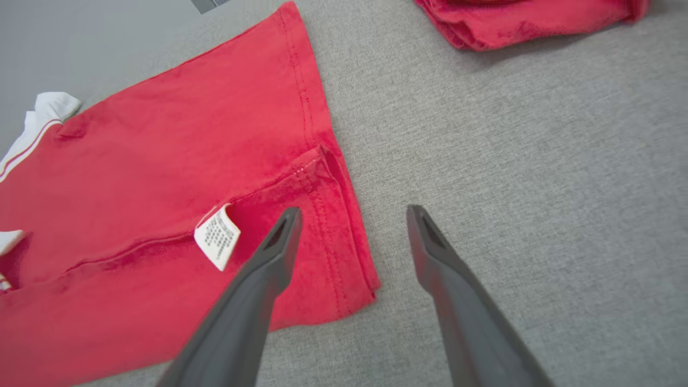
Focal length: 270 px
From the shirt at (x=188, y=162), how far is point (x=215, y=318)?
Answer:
0.159 m
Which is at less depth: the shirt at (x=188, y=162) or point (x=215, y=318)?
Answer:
point (x=215, y=318)
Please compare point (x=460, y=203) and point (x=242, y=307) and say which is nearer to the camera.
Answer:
point (x=242, y=307)
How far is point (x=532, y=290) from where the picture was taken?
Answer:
0.113 m
